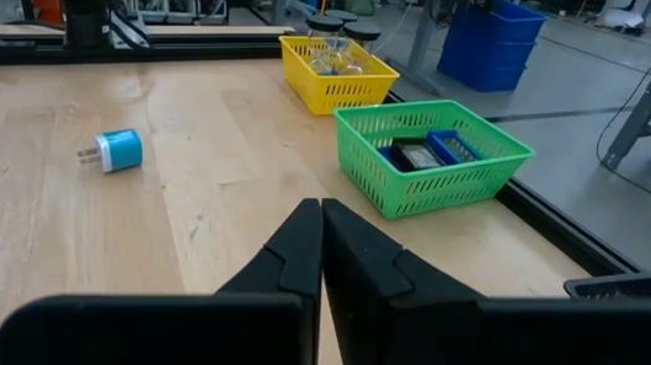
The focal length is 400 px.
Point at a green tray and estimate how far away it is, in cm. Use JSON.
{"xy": [405, 193], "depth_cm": 31.7}
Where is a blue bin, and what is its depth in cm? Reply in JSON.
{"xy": [490, 41], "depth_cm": 267.3}
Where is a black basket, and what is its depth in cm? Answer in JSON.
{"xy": [643, 285], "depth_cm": 23.4}
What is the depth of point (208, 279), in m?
0.267
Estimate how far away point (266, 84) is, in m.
0.561
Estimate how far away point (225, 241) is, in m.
0.299
